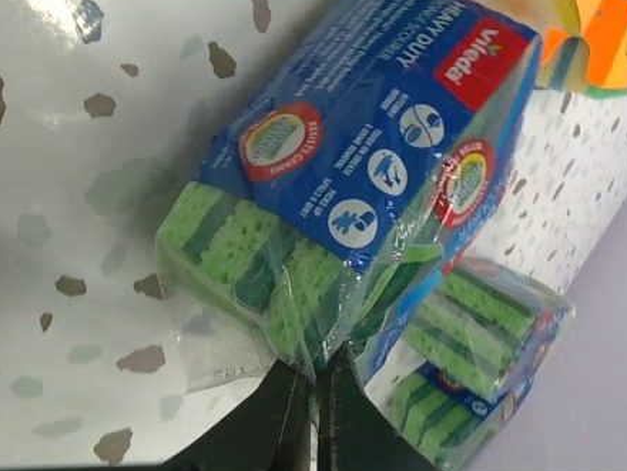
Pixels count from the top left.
In camera coordinates, pixel (57, 190) has a depth of 5.9 inches.
The estimated depth of pixel (475, 60) from the camera is 5.8 inches.
The distance between the lens and pixel (121, 414) is 8.1 inches.
Seen from the camera, of pixel (74, 336) and pixel (100, 438) the further one is pixel (100, 438).
